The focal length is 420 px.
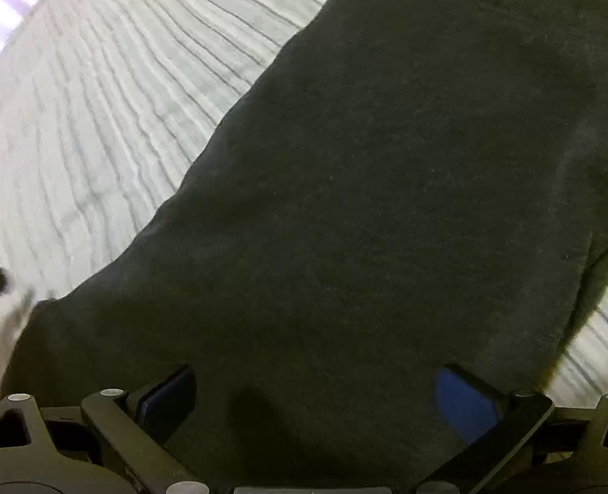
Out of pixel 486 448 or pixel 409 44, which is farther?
pixel 409 44

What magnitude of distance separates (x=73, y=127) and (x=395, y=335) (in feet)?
1.010

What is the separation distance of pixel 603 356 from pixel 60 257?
309mm

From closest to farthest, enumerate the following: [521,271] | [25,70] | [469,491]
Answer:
[469,491], [521,271], [25,70]

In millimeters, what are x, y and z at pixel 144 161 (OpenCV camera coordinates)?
(-97, -53, 237)

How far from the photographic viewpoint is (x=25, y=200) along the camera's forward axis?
303mm

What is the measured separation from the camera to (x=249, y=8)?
24.2 cm

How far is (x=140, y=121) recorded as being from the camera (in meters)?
0.253

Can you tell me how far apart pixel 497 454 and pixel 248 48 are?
0.784 feet

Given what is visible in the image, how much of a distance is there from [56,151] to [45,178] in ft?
0.083

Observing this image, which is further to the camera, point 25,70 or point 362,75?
point 25,70

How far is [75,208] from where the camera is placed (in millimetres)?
257

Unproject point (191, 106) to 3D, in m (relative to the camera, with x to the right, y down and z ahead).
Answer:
(-0.067, -0.085, 0.234)

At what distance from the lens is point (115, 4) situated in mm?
370

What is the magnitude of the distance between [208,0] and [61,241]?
20.8cm

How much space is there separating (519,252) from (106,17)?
1.489 feet

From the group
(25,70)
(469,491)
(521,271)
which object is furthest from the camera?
(25,70)

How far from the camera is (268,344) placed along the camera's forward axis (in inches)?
5.97

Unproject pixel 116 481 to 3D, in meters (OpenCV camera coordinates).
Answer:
(-0.029, 0.036, 0.052)

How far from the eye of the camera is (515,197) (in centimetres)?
12.5

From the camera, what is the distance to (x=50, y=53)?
425 mm

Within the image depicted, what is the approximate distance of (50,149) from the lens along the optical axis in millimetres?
309
